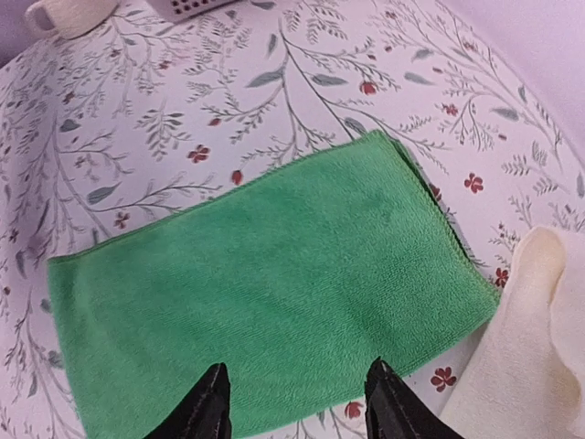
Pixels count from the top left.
Would the green towel at (x=327, y=265) remain out of reach after the fingertips travel 0.14 m straight toward it? Answer in JSON.

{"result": false}

What horizontal direction in the frame should the cream-white towel at (x=516, y=390) be shifted so that it lines up with the gripper? Answer in JSON.

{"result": "left"}

Toward the green towel at (x=327, y=265), how far does the white basket at (x=181, y=11) need to go in each camera direction: left/right, up/down, forward/back? (in metres) Count right and up and forward as positive. Answer in JSON.

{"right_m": 0.144, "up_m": -0.255, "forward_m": -0.099}

